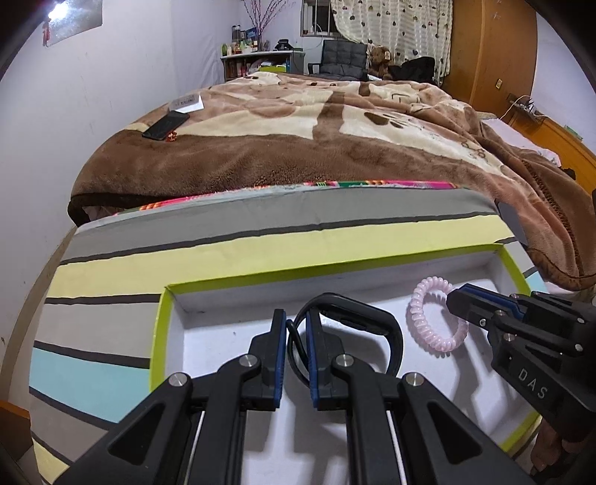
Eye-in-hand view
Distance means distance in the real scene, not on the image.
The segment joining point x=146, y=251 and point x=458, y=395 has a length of 275 millimetres.
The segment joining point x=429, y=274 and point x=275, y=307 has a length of 118 millimetres.
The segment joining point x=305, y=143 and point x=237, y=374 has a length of 468 millimetres.
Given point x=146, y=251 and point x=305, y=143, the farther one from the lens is point x=305, y=143.
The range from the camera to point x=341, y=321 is 131 millimetres.
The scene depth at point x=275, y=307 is 145 millimetres.
